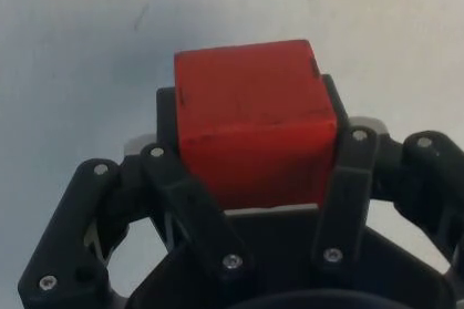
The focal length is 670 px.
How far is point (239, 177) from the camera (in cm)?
18.8
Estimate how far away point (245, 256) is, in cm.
13.8
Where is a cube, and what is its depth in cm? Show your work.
Position in the image: (253, 123)
Opposite edges: (177, 128), (338, 121)
Size in pixels = √((338 - 177)² + (128 - 121)²) = 161 px
Actual size ≈ 4.2 cm
Depth = focal length × actual size / size in pixels = 670 × 4.2 / 161 = 17.5 cm
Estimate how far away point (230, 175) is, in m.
0.187
